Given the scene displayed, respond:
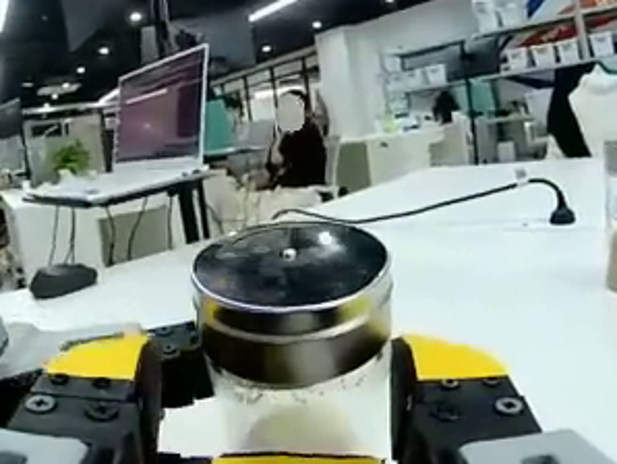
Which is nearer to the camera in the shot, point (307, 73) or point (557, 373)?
point (557, 373)

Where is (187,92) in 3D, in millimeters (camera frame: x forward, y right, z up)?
(818, -243, 276)

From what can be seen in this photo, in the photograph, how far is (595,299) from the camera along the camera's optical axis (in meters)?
0.309

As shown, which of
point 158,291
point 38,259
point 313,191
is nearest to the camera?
point 158,291

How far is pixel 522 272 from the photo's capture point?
0.407 metres

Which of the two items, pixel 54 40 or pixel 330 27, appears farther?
pixel 330 27

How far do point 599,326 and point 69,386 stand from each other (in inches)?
13.01

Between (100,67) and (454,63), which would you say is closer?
(454,63)

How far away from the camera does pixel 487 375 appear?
0.308 feet

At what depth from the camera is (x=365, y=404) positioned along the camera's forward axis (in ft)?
0.365

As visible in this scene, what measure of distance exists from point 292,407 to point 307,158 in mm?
2561

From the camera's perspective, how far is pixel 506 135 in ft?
15.941

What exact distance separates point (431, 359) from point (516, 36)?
5650 millimetres

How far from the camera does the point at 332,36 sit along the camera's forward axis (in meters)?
5.602

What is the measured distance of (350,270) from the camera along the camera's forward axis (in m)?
0.108

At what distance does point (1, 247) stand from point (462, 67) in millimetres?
4355

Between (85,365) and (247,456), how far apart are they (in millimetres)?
51

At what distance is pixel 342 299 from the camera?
9.9cm

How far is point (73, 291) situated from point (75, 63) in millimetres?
5522

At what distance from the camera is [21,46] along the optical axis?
4.525m

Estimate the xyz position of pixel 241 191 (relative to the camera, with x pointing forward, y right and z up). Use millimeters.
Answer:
(2515, -390, 232)

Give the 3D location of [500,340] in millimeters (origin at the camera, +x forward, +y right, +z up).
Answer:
(298, 141, -86)

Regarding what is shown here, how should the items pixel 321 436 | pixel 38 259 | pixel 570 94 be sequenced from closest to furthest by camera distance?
pixel 321 436 < pixel 570 94 < pixel 38 259
